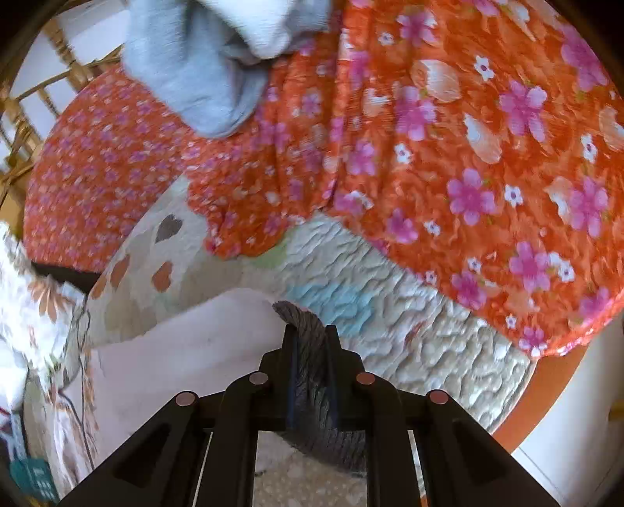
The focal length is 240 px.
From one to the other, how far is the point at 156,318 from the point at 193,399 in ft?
1.047

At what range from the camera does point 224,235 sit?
31.0 centimetres

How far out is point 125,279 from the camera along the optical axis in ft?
1.268

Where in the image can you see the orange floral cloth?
(467, 156)

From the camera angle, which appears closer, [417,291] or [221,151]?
[417,291]

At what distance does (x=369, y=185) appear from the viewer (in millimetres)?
169

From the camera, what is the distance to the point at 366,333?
0.196m

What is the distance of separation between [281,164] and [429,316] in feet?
0.697

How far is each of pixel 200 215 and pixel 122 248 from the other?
28.0cm

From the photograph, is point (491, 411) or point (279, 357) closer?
point (279, 357)

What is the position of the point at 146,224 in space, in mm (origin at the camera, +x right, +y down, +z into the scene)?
(-374, -102, 457)

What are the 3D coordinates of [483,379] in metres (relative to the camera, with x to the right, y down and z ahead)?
(0.139, 0.088, 0.139)

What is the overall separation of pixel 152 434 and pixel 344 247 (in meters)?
0.231

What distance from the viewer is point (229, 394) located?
0.066 metres

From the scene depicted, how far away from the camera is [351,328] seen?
0.668 feet

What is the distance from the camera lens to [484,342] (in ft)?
0.499

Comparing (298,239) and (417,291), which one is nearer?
(417,291)

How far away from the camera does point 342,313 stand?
0.214 meters
